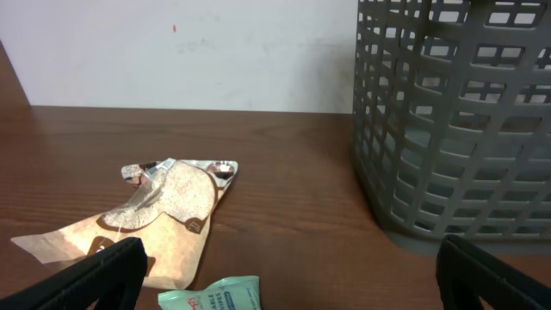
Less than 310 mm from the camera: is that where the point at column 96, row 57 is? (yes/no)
No.

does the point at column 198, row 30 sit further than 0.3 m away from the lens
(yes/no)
Yes.

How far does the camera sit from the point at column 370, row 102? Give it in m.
0.317

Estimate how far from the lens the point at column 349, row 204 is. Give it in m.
0.368

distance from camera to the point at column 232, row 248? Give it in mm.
304

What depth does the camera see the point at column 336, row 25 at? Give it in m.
0.516

